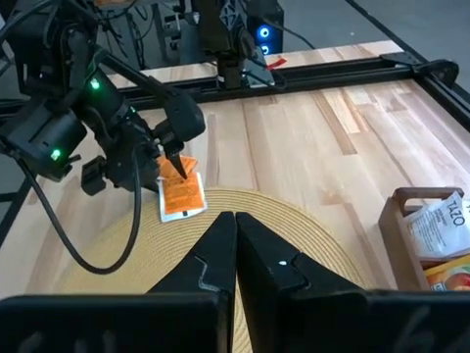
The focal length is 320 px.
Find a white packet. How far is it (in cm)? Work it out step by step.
Location: (445, 229)
Opposite edges: (437, 202), (456, 254)
Size in the image = √((456 - 437)² + (254 - 202)²) = 55 px
True size ≈ 5.9 cm
Depth = focal length · true size / size in the image = 320 · 5.9 / 55 = 34.3 cm
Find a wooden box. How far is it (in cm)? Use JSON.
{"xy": [408, 266], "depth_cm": 32.2}
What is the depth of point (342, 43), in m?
2.742
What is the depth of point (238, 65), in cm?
62.3
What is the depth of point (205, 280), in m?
0.062
